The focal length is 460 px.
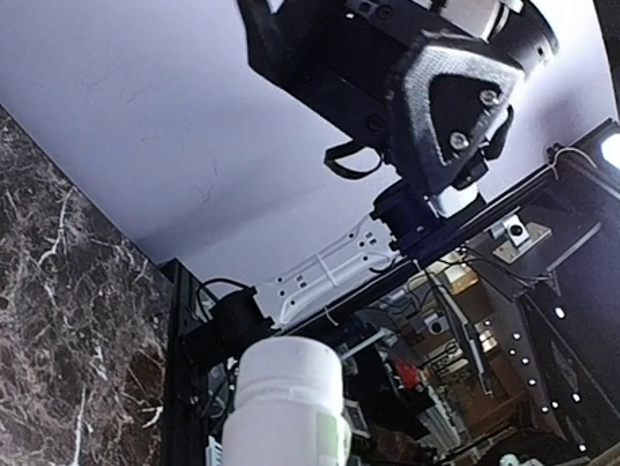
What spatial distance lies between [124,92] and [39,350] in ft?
1.387

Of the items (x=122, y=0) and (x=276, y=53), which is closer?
(x=276, y=53)

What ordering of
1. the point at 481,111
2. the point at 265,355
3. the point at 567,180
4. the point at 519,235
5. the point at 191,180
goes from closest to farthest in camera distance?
the point at 265,355
the point at 481,111
the point at 191,180
the point at 567,180
the point at 519,235

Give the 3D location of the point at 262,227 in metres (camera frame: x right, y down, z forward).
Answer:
(-0.084, -0.010, 0.826)

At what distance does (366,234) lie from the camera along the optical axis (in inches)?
23.41

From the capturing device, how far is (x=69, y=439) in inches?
14.35

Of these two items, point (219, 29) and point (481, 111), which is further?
point (219, 29)

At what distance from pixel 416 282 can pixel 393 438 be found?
10.351 feet

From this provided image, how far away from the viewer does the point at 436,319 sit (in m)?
1.048

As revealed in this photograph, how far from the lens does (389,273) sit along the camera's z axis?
914 mm

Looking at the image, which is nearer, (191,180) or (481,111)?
(481,111)

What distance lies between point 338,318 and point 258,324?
1.229 ft

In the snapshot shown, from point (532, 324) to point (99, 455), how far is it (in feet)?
20.406

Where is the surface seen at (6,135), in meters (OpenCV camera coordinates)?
(-0.410, -0.136, 0.526)

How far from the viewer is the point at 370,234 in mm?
594

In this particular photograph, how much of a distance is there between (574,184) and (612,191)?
0.115m

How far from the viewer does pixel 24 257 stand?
0.450 metres

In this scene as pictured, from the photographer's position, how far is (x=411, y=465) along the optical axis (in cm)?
356.7

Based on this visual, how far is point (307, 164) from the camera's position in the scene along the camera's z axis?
2.551 feet

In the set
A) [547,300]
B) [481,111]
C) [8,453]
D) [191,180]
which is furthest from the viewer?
[547,300]

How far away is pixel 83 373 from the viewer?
1.432ft

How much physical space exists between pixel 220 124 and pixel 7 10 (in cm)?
39.3

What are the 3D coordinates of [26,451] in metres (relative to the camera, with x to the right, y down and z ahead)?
(-0.237, 0.186, 0.310)
